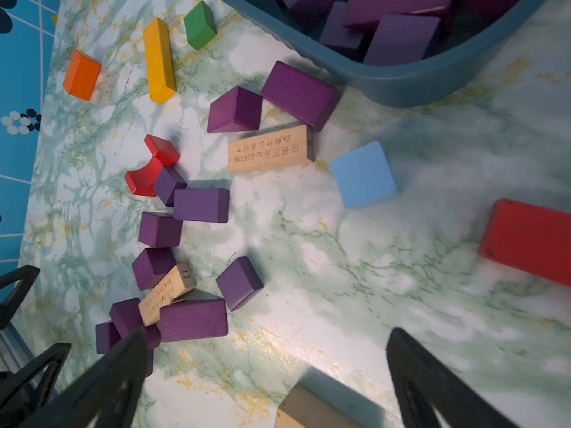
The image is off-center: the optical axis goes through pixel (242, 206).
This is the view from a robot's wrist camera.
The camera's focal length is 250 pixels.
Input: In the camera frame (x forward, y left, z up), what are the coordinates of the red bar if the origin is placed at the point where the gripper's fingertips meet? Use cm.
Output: (1.9, -13.1, 3.1)
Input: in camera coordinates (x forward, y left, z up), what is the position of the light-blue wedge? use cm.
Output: (14.3, -6.0, 1.4)
